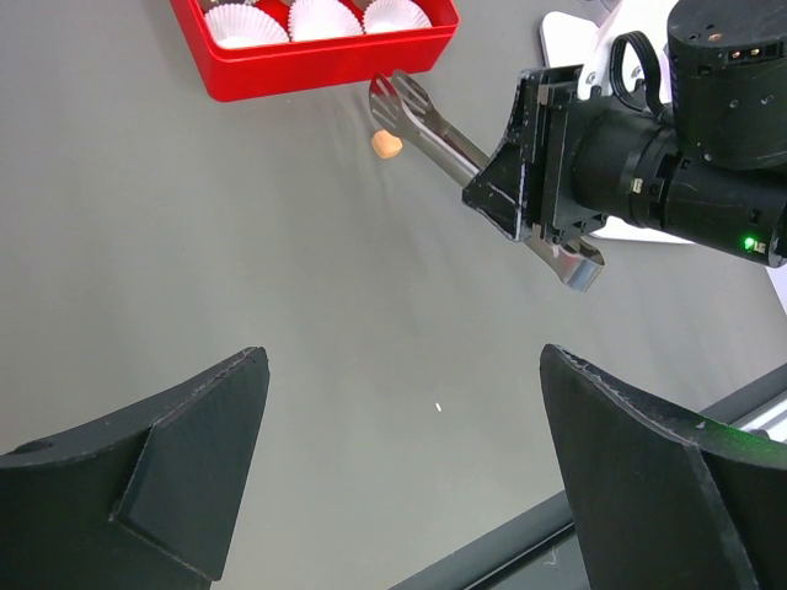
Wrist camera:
> Which gripper side, right or left, should face away from the paper cup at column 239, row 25 for a sideways push, as the camera sees it?
right
> Would moving the gripper left in the camera's view bring it closer to the paper cup?
yes
> Would the part of the red tray at column 236, row 74 survive a crop that discards the right half of the image?
yes
